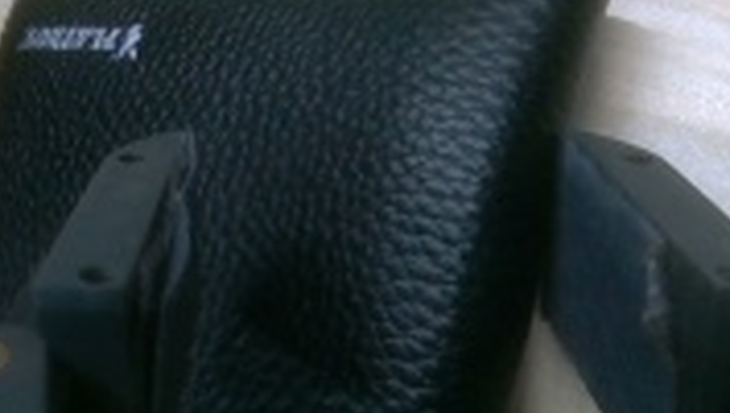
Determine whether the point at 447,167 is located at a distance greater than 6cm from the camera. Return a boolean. True
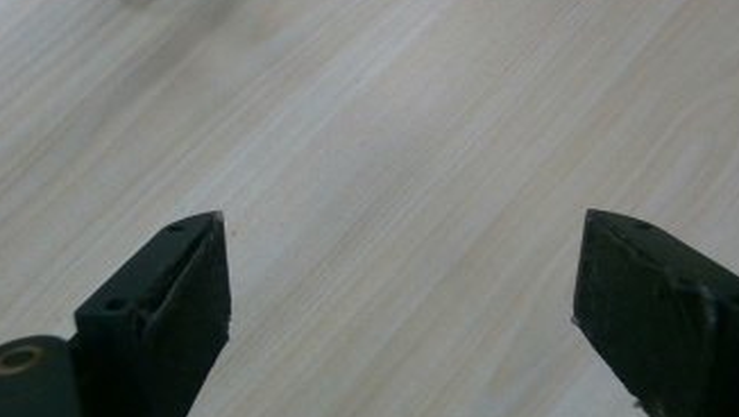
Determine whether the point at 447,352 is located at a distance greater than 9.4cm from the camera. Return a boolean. True
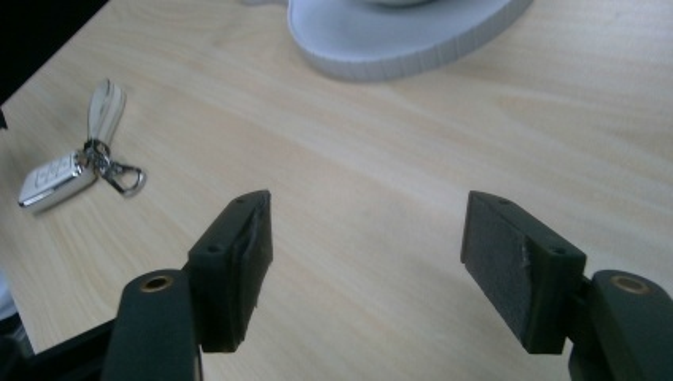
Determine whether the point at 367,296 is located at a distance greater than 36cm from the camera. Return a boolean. False
